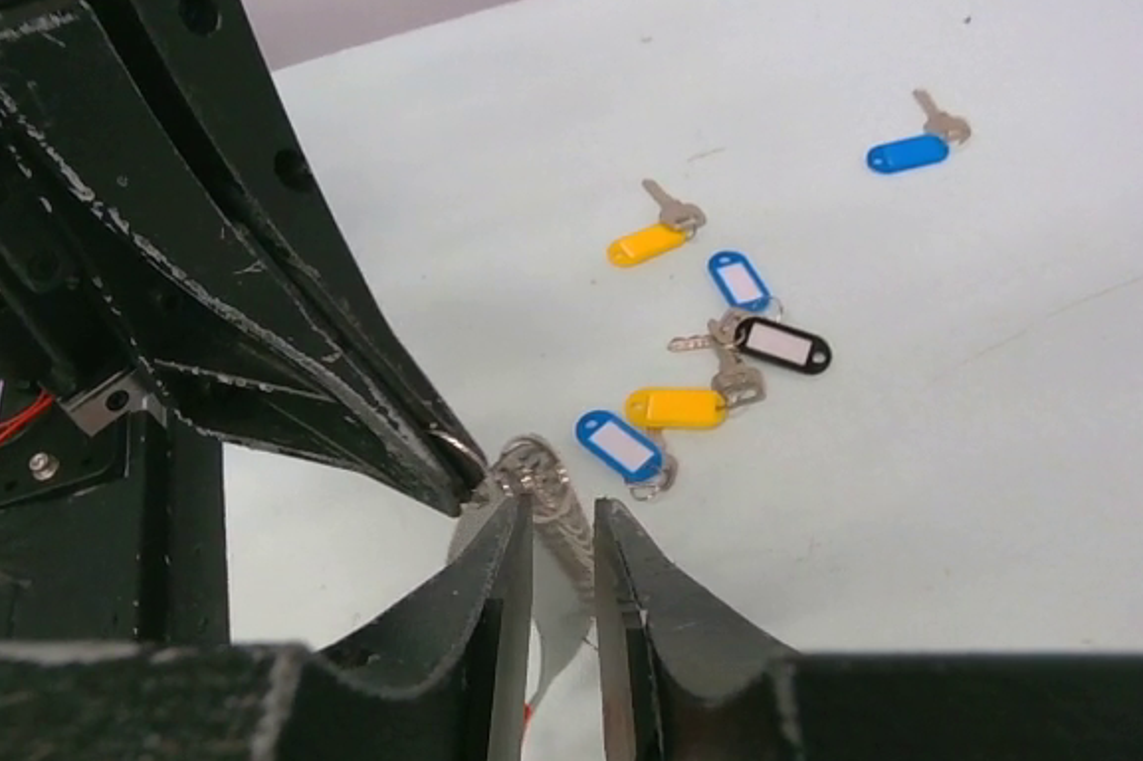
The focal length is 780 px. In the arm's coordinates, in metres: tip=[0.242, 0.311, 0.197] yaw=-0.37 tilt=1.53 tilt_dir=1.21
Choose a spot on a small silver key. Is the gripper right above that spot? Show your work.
Small silver key: at (680, 215)
Where the gripper would land: (620, 757)
Gap right in the image ≈ 0.047 m
Gap up in the image ≈ 0.291 m
Image right, in the arm's axes = (cos(yaw), sin(yaw)) = (cos(-0.37), sin(-0.37)) = (0.932, -0.362)
Image up, in the arm's axes = (-sin(yaw), cos(yaw)) = (0.362, 0.932)
Move = gap right × image right + gap up × image up = 0.047 × (0.932, -0.362) + 0.291 × (0.362, 0.932) = (0.149, 0.254) m
Goal = tip + move = (0.242, 0.311) + (0.149, 0.254) = (0.391, 0.565) m
Distance to move = √(0.149² + 0.254²) = 0.294 m
Lined up (within 0.02 m)? 0.294 ≥ 0.02, so no
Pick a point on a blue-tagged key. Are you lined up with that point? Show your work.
Blue-tagged key: at (926, 149)
Where the gripper would land: (620, 757)
Gap right in the image ≈ 0.194 m
Gap up in the image ≈ 0.326 m
Image right, in the arm's axes = (cos(yaw), sin(yaw)) = (cos(-0.37), sin(-0.37)) = (0.932, -0.362)
Image up, in the arm's axes = (-sin(yaw), cos(yaw)) = (0.362, 0.932)
Move = gap right × image right + gap up × image up = 0.194 × (0.932, -0.362) + 0.326 × (0.362, 0.932) = (0.299, 0.234) m
Goal = tip + move = (0.242, 0.311) + (0.299, 0.234) = (0.541, 0.545) m
Distance to move = √(0.299² + 0.234²) = 0.380 m
Lined up (within 0.02 m)? 0.380 ≥ 0.02, so no
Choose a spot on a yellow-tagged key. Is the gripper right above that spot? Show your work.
Yellow-tagged key: at (652, 407)
Where the gripper would land: (620, 757)
Gap right in the image ≈ 0.022 m
Gap up in the image ≈ 0.157 m
Image right, in the arm's axes = (cos(yaw), sin(yaw)) = (cos(-0.37), sin(-0.37)) = (0.932, -0.362)
Image up, in the arm's axes = (-sin(yaw), cos(yaw)) = (0.362, 0.932)
Move = gap right × image right + gap up × image up = 0.022 × (0.932, -0.362) + 0.157 × (0.362, 0.932) = (0.077, 0.138) m
Goal = tip + move = (0.242, 0.311) + (0.077, 0.138) = (0.319, 0.449) m
Distance to move = √(0.077² + 0.138²) = 0.158 m
Lined up (within 0.02 m)? 0.158 ≥ 0.02, so no
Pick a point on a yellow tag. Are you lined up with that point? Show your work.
Yellow tag: at (652, 242)
Where the gripper would land: (620, 757)
Gap right in the image ≈ 0.029 m
Gap up in the image ≈ 0.270 m
Image right, in the arm's axes = (cos(yaw), sin(yaw)) = (cos(-0.37), sin(-0.37)) = (0.932, -0.362)
Image up, in the arm's axes = (-sin(yaw), cos(yaw)) = (0.362, 0.932)
Move = gap right × image right + gap up × image up = 0.029 × (0.932, -0.362) + 0.270 × (0.362, 0.932) = (0.125, 0.241) m
Goal = tip + move = (0.242, 0.311) + (0.125, 0.241) = (0.367, 0.552) m
Distance to move = √(0.125² + 0.241²) = 0.271 m
Lined up (within 0.02 m)? 0.271 ≥ 0.02, so no
